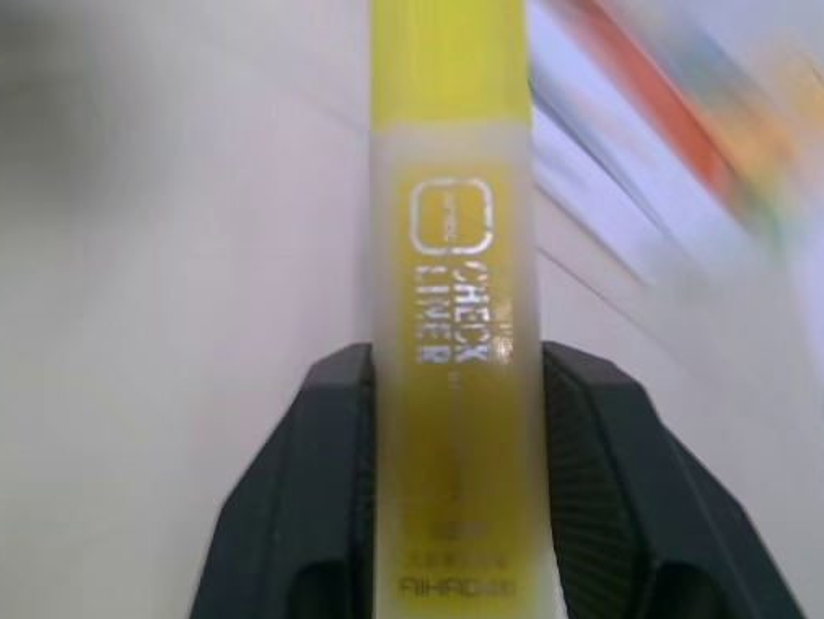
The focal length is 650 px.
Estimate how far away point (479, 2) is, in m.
0.095
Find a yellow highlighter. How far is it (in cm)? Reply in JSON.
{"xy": [453, 298], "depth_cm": 8.9}
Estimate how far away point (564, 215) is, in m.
0.337
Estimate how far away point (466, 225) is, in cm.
9.0
